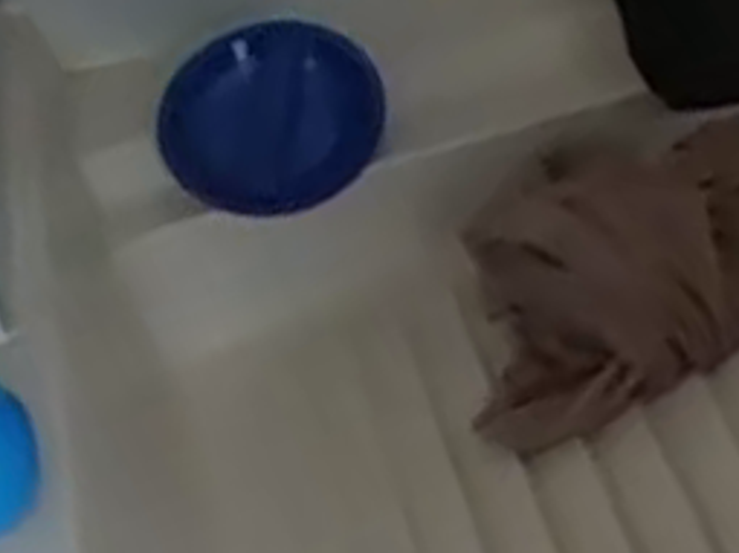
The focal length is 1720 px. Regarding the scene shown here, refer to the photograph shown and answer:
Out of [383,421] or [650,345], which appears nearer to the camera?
[650,345]

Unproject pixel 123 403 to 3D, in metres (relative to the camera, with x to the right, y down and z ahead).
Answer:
(-0.094, 0.049, 0.660)

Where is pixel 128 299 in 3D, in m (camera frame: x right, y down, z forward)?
(-0.090, 0.009, 0.645)

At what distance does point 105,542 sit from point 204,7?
0.420 m

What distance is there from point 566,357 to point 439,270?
3.99 inches

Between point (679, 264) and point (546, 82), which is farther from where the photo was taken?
point (546, 82)

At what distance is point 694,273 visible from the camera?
56.9cm

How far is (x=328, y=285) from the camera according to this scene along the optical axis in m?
0.661

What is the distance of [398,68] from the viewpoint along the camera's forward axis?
0.675 metres

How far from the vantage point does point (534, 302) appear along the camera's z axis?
23.29 inches

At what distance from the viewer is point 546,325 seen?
589 mm

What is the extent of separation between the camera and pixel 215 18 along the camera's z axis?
3.330 ft

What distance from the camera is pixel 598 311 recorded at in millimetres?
564

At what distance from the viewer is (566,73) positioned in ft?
2.232

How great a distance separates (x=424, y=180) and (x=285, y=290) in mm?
68

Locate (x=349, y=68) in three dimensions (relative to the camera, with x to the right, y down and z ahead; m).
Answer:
(-0.008, -0.080, 0.667)

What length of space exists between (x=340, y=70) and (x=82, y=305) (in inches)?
5.25

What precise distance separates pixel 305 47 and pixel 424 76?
5.0cm

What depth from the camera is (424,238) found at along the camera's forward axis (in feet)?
2.151

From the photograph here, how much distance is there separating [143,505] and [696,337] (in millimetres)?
236
